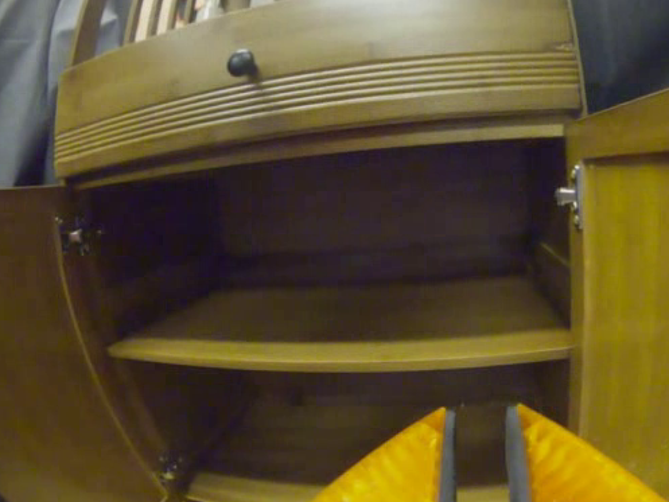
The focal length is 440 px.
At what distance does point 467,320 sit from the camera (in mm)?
436

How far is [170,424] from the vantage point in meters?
0.502

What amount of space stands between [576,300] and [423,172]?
347 mm

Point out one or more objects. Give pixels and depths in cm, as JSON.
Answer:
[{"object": "drawer knob", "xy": [241, 65], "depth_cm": 29.8}, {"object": "shelf", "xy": [360, 331], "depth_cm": 45.7}, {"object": "cabinet", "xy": [319, 76], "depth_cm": 30.0}]

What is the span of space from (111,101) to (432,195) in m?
0.447

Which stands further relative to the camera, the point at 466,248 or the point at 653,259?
the point at 466,248

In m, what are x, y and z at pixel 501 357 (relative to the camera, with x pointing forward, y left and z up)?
(0.347, -0.141, -0.108)

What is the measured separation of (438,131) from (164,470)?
53.4 cm

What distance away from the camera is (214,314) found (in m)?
0.560

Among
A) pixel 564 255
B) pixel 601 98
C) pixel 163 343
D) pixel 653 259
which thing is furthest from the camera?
pixel 601 98

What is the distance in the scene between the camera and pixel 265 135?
1.044 feet

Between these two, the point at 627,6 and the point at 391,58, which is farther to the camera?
the point at 627,6

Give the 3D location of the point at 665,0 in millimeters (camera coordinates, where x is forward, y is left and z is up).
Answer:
(488, -562, 539)

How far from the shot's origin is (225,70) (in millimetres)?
320

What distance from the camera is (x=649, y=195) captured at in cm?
17.4

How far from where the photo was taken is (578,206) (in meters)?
0.270

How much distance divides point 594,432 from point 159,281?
0.542 m

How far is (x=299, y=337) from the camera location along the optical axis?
0.462 meters
